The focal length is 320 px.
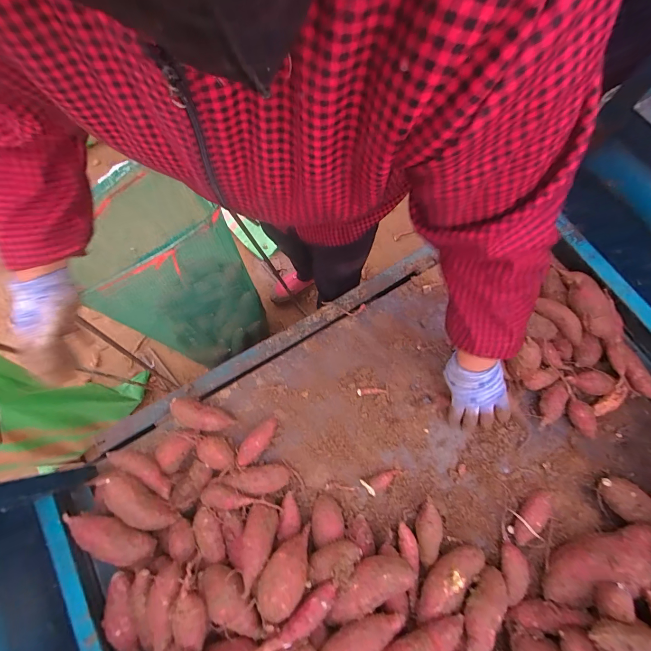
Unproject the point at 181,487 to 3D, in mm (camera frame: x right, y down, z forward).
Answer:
(-238, 266, 533)

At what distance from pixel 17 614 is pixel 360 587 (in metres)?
0.416

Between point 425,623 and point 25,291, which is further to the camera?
point 425,623

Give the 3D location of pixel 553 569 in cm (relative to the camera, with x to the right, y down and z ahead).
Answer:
(34.5, 36.9, 49.0)

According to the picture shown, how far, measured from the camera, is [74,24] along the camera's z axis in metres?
0.184

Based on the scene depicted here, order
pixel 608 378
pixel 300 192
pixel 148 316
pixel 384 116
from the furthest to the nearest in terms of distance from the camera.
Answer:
1. pixel 148 316
2. pixel 608 378
3. pixel 300 192
4. pixel 384 116

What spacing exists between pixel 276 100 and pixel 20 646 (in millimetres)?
611

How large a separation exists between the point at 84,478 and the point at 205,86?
2.061 feet

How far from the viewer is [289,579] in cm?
43.5

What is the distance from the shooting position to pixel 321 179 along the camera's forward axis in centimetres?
24.5

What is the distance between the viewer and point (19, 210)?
1.188 feet

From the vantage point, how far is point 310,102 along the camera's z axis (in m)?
0.183

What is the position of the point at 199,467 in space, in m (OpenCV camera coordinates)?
(-0.210, 0.238, 0.543)

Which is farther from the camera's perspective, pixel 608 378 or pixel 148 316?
pixel 148 316

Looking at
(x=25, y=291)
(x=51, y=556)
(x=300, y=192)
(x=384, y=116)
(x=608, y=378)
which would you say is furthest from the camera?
(x=608, y=378)

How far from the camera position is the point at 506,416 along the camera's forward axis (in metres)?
0.550

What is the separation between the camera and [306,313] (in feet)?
4.140

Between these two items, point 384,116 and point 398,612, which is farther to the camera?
point 398,612

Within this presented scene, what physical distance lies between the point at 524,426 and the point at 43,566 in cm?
76.6

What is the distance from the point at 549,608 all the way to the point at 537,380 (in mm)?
337

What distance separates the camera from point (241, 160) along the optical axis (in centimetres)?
26.1

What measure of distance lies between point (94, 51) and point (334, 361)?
0.516 metres

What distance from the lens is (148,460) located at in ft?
1.752
